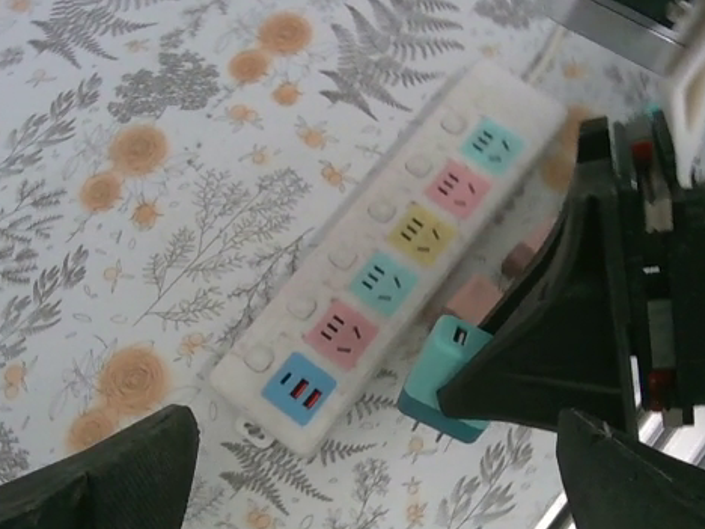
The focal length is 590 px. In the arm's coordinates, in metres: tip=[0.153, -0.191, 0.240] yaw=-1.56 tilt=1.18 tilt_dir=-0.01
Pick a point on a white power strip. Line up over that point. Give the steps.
White power strip: pixel (300, 366)
Where the gripper would land: (364, 488)
Error right in the image ≈ -0.040 m
Error up in the image ≈ 0.069 m
Image right, in the arm's axes = (cos(yaw), sin(yaw)) = (cos(-1.56), sin(-1.56)) = (0.011, -1.000)
Image up, in the arm's axes = (-sin(yaw), cos(yaw)) = (1.000, 0.011)
Move = error right · image right + error up · image up = -0.040 · (0.011, -1.000) + 0.069 · (1.000, 0.011) = (0.069, 0.041) m
Goal = tip + move = (0.153, -0.191) + (0.069, 0.041) = (0.222, -0.150) m
Length of the move = √(0.069² + 0.041²) = 0.080 m
Already lined up (within 0.02 m)? 0.080 ≥ 0.02, so no
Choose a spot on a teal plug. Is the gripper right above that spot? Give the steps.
Teal plug: pixel (454, 342)
Where the gripper would land: (364, 488)
Error right in the image ≈ 0.036 m
Error up in the image ≈ 0.051 m
Image right, in the arm's axes = (cos(yaw), sin(yaw)) = (cos(-1.56), sin(-1.56)) = (0.011, -1.000)
Image up, in the arm's axes = (-sin(yaw), cos(yaw)) = (1.000, 0.011)
Move = error right · image right + error up · image up = 0.036 · (0.011, -1.000) + 0.051 · (1.000, 0.011) = (0.051, -0.035) m
Goal = tip + move = (0.153, -0.191) + (0.051, -0.035) = (0.204, -0.226) m
Length of the move = √(0.051² + (-0.035)²) = 0.062 m
Lined up (within 0.02 m)? 0.062 ≥ 0.02, so no
